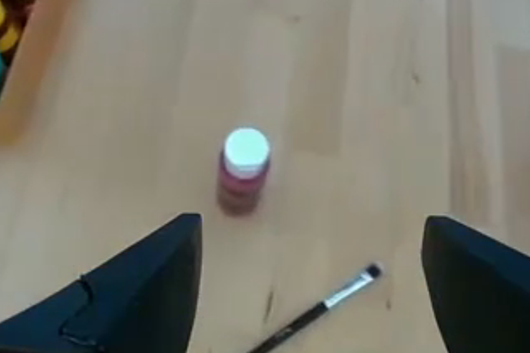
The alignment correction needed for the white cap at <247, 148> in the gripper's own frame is 2 cm left and 6 cm down.
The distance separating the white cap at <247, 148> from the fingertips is 22 cm.
